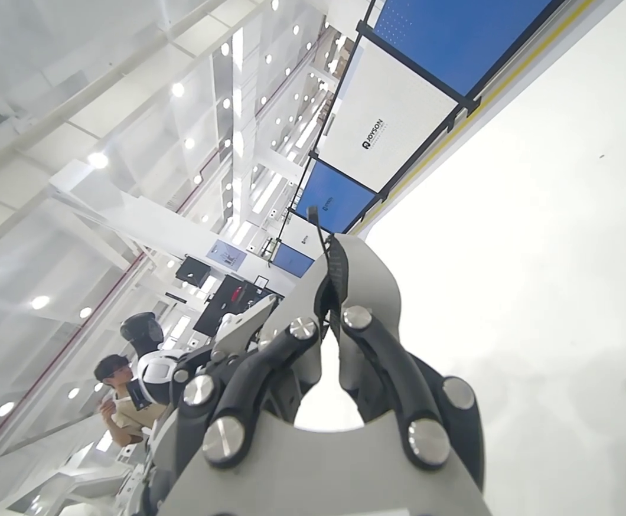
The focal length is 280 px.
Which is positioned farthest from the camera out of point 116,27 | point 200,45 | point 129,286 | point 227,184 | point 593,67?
point 227,184

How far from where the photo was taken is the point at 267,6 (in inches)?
256.57

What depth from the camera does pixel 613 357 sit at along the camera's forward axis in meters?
0.133

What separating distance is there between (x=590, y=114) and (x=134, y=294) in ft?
26.417

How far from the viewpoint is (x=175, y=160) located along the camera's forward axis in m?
6.669

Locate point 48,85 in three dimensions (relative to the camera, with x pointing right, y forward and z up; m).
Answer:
(-4.270, 4.646, 2.825)

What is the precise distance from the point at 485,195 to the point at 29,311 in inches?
294.47

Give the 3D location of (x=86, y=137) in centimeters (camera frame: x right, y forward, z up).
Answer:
(-385.8, 488.3, 209.5)

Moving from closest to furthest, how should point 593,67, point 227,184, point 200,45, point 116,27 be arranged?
1. point 593,67
2. point 116,27
3. point 200,45
4. point 227,184

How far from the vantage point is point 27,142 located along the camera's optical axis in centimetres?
461.1

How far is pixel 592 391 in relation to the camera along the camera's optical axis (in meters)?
0.135

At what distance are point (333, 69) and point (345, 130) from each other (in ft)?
19.370

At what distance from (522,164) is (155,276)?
25.251ft

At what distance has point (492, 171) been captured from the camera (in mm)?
328

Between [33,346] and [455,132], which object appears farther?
[33,346]

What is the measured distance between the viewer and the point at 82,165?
479.4cm

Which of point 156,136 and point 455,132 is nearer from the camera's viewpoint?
point 455,132

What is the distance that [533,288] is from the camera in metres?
0.198

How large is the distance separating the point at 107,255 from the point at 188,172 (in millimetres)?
2658

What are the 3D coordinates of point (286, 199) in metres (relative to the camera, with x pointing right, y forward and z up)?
(-0.643, 7.534, 1.675)

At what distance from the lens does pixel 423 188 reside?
0.527m

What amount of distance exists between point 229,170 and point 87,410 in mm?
6656
